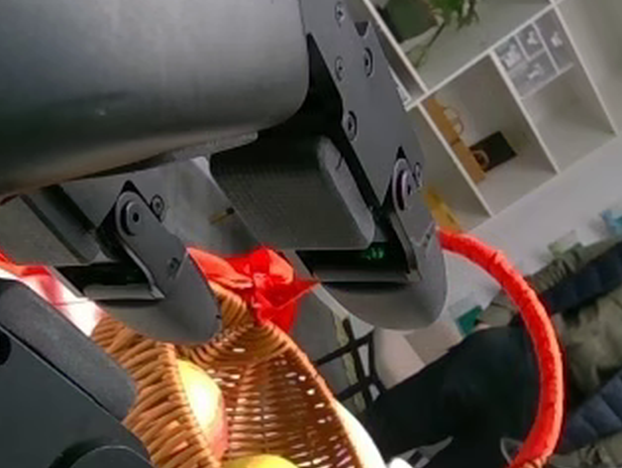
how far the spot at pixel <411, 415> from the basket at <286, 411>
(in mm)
It comes to 1701 mm.
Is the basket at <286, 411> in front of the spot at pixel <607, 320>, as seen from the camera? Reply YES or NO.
YES.
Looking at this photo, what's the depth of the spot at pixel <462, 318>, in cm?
Roughly 388.2 cm from the viewpoint.
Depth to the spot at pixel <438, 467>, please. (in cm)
Somewhere near 207.7 cm.
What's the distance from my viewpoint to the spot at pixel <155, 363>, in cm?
31.4 cm, roughly.
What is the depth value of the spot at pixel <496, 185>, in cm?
Estimated at 436.1 cm.
